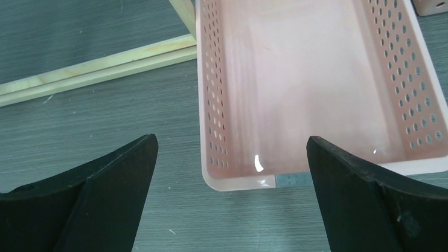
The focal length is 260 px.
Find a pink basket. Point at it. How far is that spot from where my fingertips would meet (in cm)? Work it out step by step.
Where the fingertips would meet: pixel (230, 142), depth ≈ 14.9 cm
Pink basket: pixel (316, 67), depth ≈ 32.8 cm
Forward = object depth - fingertip depth = 32.8 - 14.9 = 17.9 cm
Right of the fingertips ≈ 10.5 cm
Down from the fingertips ≈ -7.1 cm
Distance = √(forward² + right² + down²) = √(17.9² + 10.5² + (-7.1)²) = 21.9 cm
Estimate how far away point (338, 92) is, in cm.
31.3
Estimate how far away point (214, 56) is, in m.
0.316
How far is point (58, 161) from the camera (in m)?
0.377
